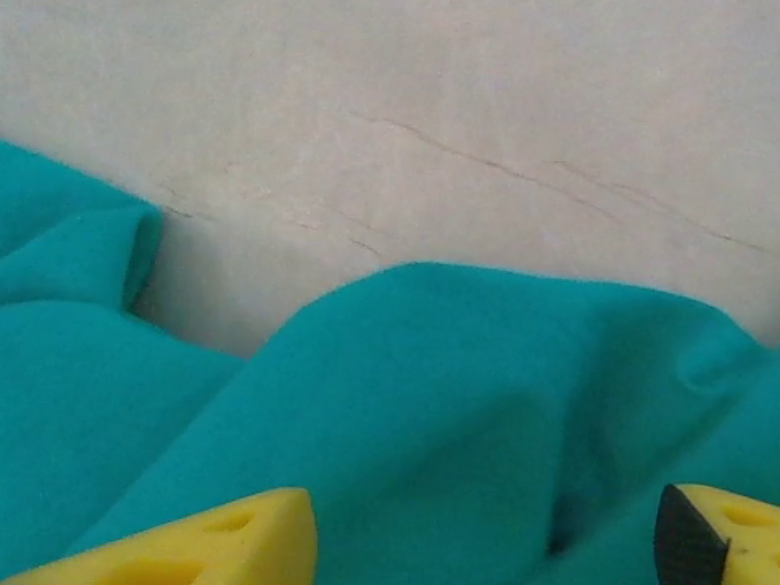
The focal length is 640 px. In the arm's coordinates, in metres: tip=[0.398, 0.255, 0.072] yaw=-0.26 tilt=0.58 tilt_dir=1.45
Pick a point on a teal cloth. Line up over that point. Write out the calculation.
Teal cloth: pixel (485, 426)
Going straight down, the gripper lands at: (498, 486)
Error right in the picture ≈ -0.002 m
Error up in the picture ≈ 0.011 m
Picture right, in the arm's axes = (cos(yaw), sin(yaw)) = (cos(-0.26), sin(-0.26)) = (0.966, -0.257)
Picture up, in the arm's axes = (-sin(yaw), cos(yaw)) = (0.257, 0.966)
Move = error right × picture right + error up × picture up = -0.002 × (0.966, -0.257) + 0.011 × (0.257, 0.966) = (0.001, 0.011) m
Target = tip + move = (0.398, 0.255) + (0.001, 0.011) = (0.399, 0.266) m
Distance to move = √(0.001² + 0.011²) = 0.011 m
Lined up already (within 0.02 m)? 0.011 < 0.02, so yes
